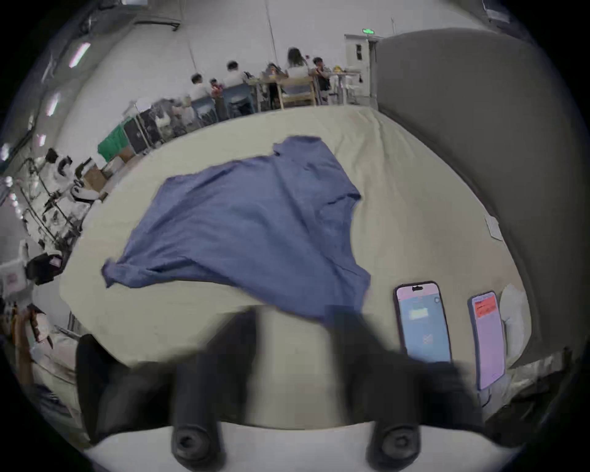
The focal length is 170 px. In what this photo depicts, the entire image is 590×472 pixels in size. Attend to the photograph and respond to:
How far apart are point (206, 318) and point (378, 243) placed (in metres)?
0.307

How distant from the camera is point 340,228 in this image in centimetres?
30.6

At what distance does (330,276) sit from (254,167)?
0.391 metres

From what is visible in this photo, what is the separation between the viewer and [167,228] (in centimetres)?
36.5

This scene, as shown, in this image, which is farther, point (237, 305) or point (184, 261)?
point (184, 261)

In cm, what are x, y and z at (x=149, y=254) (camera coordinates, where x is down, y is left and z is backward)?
(4.2, 34.3, -31.9)

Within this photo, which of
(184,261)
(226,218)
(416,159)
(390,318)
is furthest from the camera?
(416,159)

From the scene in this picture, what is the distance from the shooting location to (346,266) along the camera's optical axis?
10.12 inches

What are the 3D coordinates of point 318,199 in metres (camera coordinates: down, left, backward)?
(-0.074, -0.047, -0.345)

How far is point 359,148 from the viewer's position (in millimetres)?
498

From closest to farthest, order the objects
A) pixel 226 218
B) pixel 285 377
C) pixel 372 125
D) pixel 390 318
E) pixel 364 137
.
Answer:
1. pixel 285 377
2. pixel 390 318
3. pixel 226 218
4. pixel 364 137
5. pixel 372 125

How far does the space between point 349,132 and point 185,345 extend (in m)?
0.811

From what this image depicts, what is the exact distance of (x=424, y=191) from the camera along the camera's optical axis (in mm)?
343

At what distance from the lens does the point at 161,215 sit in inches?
16.05

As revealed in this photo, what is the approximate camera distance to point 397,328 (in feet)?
0.623

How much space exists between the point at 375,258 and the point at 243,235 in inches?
9.18

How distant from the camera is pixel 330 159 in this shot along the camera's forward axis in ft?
1.492

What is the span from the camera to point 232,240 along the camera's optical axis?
311mm

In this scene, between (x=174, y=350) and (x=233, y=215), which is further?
(x=233, y=215)

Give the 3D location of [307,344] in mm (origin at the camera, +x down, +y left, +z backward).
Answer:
(142, -16, -202)

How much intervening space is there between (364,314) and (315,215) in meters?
0.195

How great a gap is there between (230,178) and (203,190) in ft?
0.279
